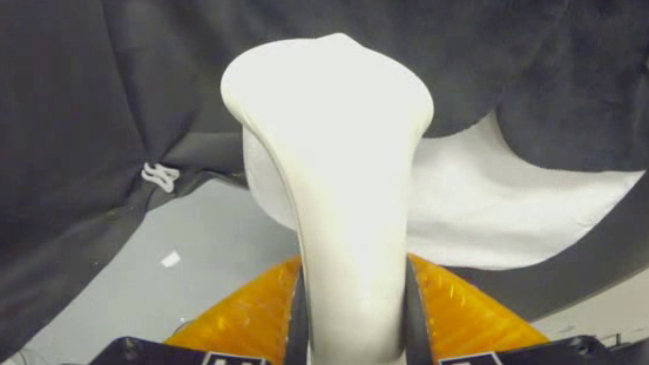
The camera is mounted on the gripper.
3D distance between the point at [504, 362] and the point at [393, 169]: 80mm
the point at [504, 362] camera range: 70mm
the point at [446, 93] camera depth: 200mm
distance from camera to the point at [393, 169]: 128mm
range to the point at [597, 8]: 149mm
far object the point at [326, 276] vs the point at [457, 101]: the point at [457, 101]
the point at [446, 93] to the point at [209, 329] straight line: 176mm
